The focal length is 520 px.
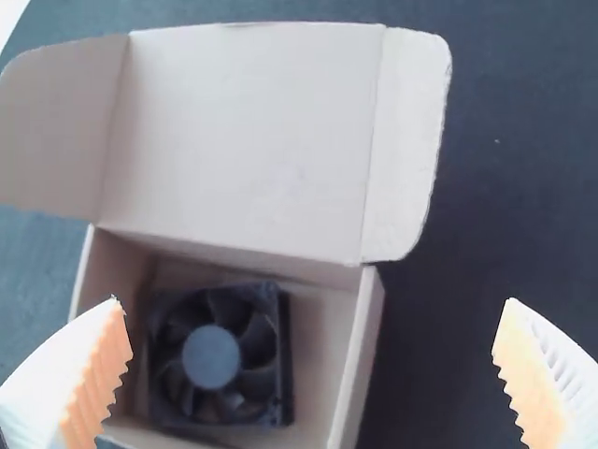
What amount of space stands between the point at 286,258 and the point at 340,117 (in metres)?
0.078

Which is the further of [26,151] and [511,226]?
[511,226]

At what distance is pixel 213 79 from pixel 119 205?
0.092 m

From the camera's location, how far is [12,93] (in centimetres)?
21.4

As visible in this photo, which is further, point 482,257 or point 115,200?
point 482,257

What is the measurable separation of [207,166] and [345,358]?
0.507 ft

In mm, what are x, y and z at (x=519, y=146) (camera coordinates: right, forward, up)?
(159, 348, 66)

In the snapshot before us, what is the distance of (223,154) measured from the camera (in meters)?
0.268

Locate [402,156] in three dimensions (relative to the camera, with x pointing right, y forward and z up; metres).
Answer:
(0.044, 0.232, 0.036)

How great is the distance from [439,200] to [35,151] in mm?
265

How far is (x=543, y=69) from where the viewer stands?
36.1 cm

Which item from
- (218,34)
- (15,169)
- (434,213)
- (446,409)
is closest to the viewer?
(15,169)

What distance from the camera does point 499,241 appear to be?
33.3 centimetres

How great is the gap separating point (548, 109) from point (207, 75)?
0.847 ft

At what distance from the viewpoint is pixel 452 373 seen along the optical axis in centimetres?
31.5

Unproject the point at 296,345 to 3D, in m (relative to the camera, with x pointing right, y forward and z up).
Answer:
(-0.006, 0.341, -0.074)

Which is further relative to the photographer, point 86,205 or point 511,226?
point 511,226

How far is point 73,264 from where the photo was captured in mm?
404

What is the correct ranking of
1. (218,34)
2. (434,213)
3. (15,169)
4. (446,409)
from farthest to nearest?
(434,213)
(446,409)
(218,34)
(15,169)

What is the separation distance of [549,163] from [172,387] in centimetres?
31.1

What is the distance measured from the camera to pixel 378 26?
244mm

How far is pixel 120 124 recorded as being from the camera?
28.6 centimetres

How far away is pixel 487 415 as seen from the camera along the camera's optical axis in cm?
30.1
